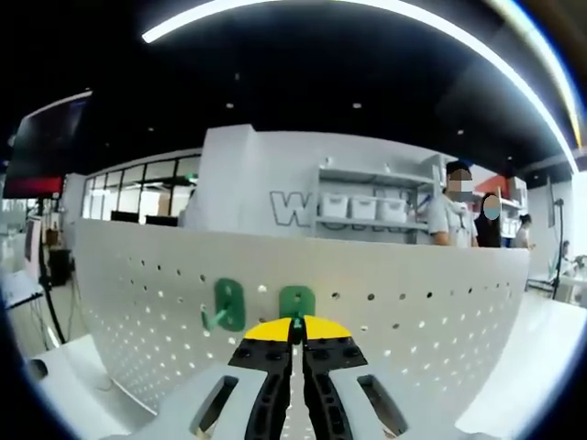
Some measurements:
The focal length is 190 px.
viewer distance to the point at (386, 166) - 6.6 ft
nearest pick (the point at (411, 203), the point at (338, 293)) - the point at (338, 293)
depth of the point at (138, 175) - 10.9 ft
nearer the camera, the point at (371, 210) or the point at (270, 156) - the point at (371, 210)
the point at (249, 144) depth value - 8.3 ft
